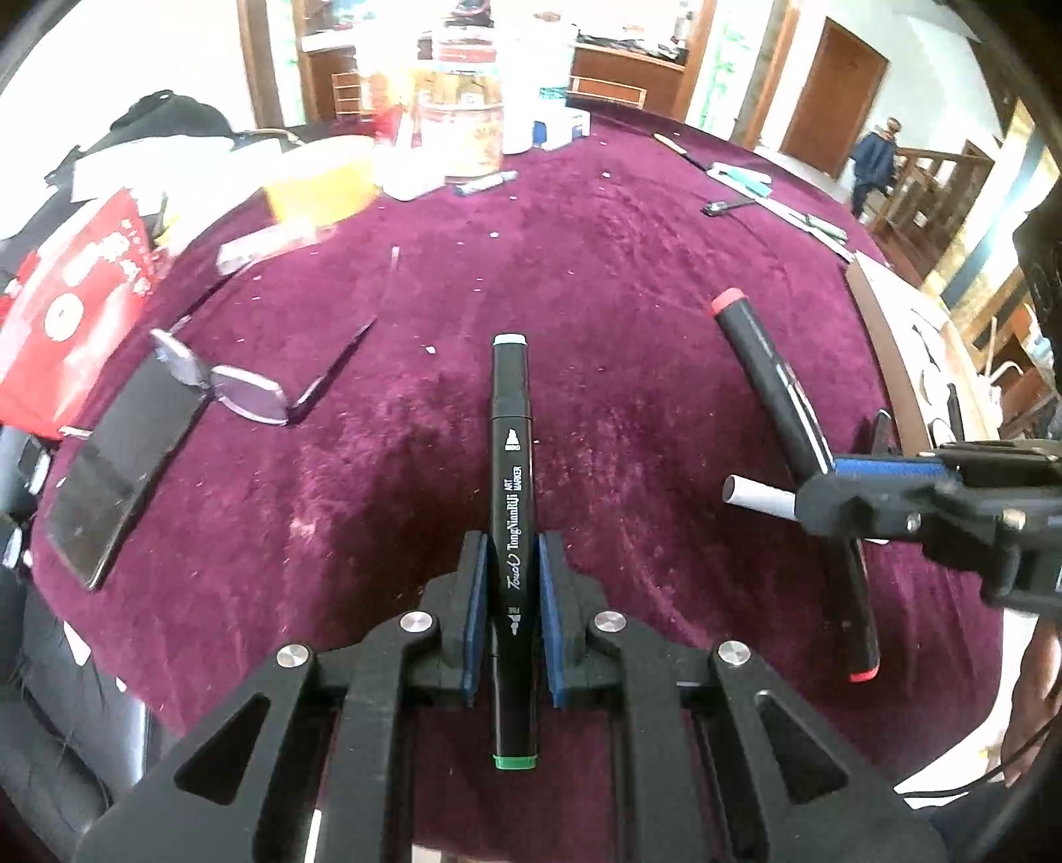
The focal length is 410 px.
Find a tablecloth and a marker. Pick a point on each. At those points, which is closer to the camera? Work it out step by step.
Tablecloth: at (598, 266), depth ≈ 28.0 cm
Marker: at (512, 505), depth ≈ 12.1 cm
Depths: 12.1 < 28.0
Closer: marker
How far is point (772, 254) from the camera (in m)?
0.336
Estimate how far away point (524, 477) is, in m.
0.124
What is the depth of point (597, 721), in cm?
13.9
